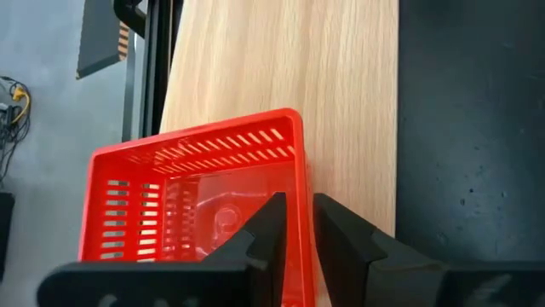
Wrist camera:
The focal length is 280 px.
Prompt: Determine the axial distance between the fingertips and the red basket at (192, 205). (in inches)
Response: 3.5 inches

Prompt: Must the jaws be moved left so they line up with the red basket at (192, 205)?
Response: Yes

